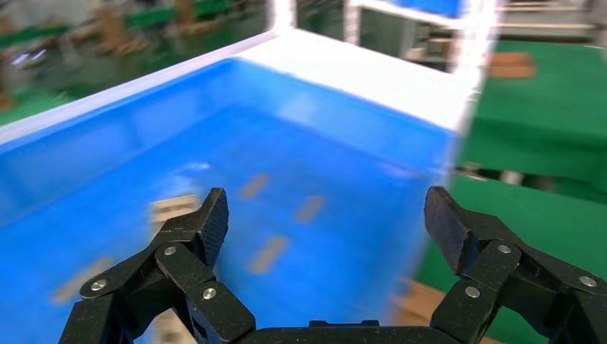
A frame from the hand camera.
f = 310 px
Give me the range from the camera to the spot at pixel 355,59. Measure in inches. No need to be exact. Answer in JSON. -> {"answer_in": 26}
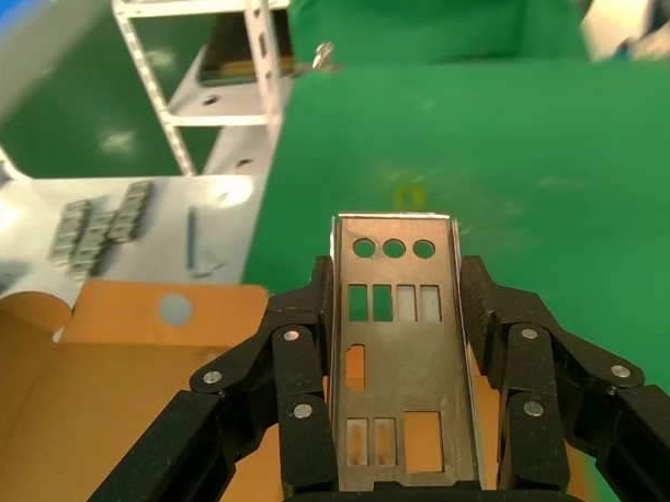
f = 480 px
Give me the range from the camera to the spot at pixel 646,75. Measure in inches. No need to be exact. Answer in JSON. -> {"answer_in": 25}
